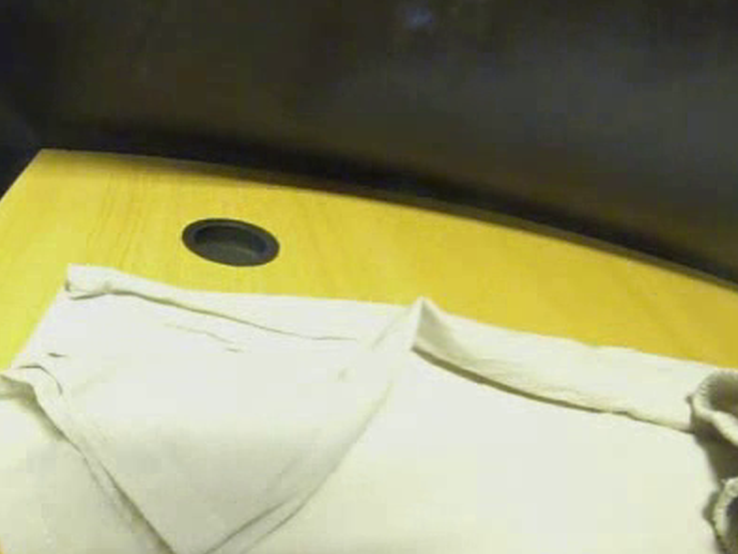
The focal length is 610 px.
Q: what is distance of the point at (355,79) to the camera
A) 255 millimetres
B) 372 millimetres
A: B)
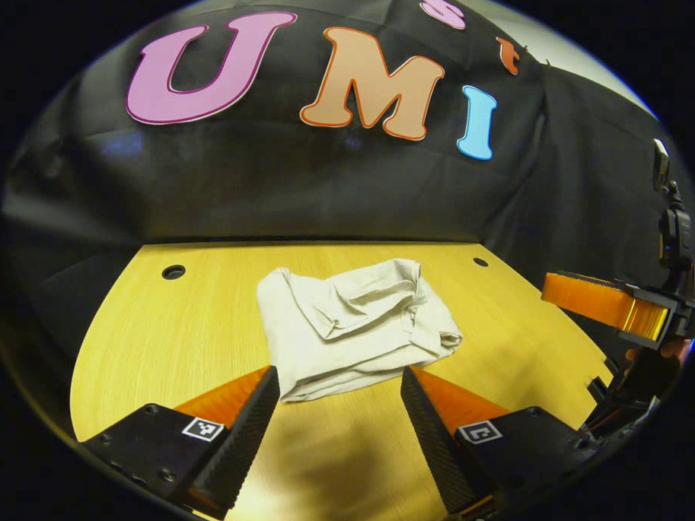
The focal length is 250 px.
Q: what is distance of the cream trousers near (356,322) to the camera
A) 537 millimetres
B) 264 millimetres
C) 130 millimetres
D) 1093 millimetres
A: B)
